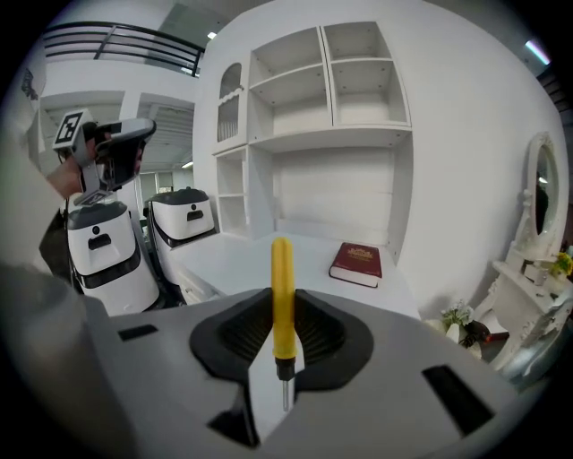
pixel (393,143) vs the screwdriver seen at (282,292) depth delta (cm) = 36
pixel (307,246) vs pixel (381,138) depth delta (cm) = 25
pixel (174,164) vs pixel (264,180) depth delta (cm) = 377
